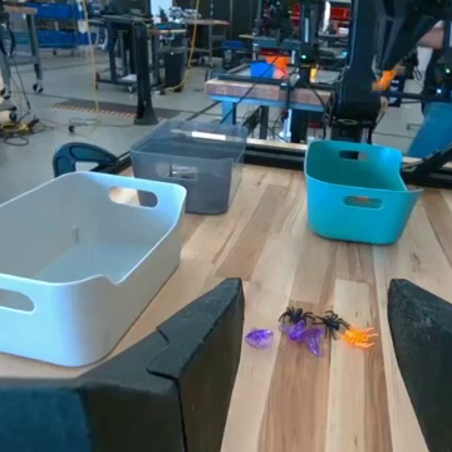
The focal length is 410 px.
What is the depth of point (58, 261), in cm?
42.2
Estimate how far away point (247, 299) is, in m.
0.396
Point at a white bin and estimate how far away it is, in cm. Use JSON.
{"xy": [49, 270], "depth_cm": 40.6}
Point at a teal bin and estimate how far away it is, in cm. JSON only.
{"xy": [368, 195], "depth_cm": 47.1}
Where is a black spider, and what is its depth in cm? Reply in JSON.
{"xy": [332, 320], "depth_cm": 37.3}
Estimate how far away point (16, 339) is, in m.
0.296
